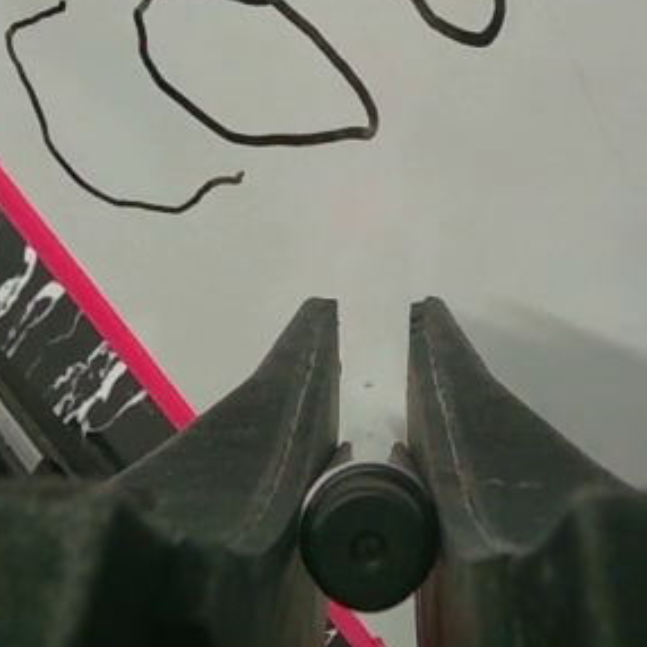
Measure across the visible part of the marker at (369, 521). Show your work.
Physical size ≈ 1.3 cm
Opposite edges: (369, 462), (369, 611)
Size in pixels = 611 - 462 = 149 px
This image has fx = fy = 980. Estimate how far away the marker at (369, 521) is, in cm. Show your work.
Depth = focal length * physical size / size in pixels = 980 * 1.3 / 149 = 8.6 cm
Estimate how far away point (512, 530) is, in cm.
6.9
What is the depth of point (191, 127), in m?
0.175
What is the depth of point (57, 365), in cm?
48.4
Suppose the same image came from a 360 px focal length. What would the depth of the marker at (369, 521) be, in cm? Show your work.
Depth = focal length * physical size / size in pixels = 360 * 1.3 / 149 = 3.1 cm
